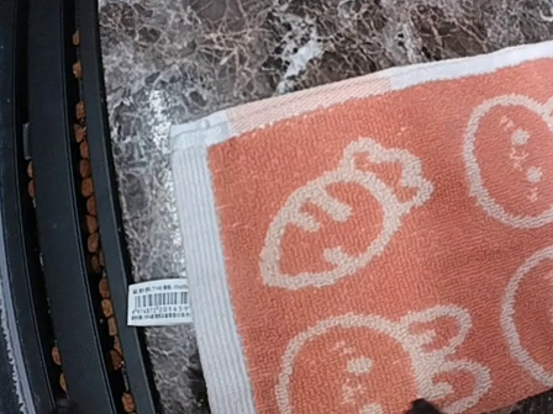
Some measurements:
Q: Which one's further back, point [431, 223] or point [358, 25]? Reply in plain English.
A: My answer is point [358, 25].
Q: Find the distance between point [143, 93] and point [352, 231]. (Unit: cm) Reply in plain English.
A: It comes to 9.8 cm.
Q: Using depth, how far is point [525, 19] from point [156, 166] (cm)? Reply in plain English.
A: roughly 17.0 cm
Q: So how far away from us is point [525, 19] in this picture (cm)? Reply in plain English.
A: 15.2 cm, roughly.
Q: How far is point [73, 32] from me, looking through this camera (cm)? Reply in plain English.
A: That's 17.1 cm.
